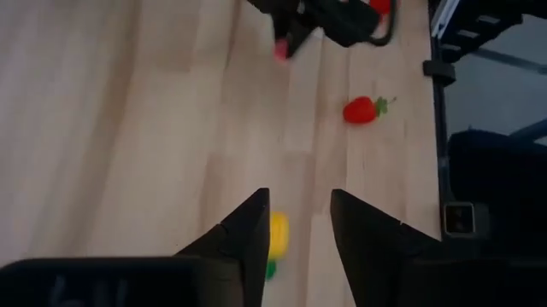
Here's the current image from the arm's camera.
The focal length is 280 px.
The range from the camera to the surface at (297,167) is 37 centimetres.
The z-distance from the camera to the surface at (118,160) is 33 centimetres.
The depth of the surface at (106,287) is 4 centimetres.
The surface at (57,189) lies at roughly 31 centimetres from the camera.
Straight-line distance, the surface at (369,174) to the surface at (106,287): 39 centimetres.
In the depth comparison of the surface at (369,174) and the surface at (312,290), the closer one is the surface at (312,290).
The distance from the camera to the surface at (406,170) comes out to 41 centimetres.
